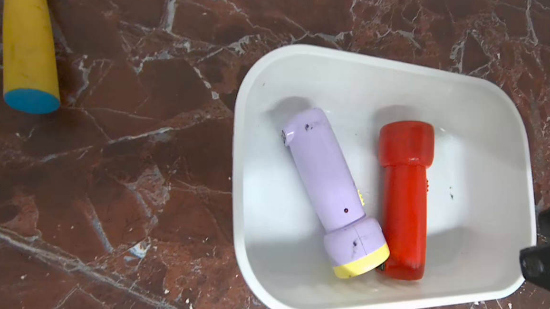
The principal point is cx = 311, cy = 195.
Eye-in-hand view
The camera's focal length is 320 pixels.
x, y, z in cm of the yellow toy shovel relative to the camera (x right, y down, z forward)?
-16.9, -9.4, 18.9
